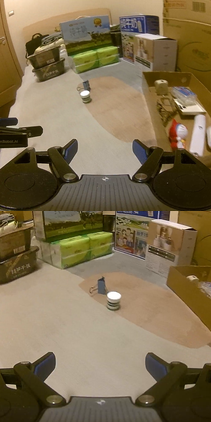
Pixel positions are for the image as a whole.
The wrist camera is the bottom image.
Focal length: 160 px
Please tell me the depth of the blue binder clip seen at [101, 286] as seen from the camera.
A: 84.0 centimetres
B: 18.6 centimetres
C: 39.5 centimetres
Answer:
C
Estimate the actual length of the small white-lidded jar seen at [113, 301].
A: 4.4 centimetres
B: 6.4 centimetres
Answer:
A
open gripper how much for the small white-lidded jar seen at [113, 301]?
A: 5.0 centimetres
B: 8.5 centimetres
C: 14.3 centimetres
D: 3.0 centimetres
Answer:
D
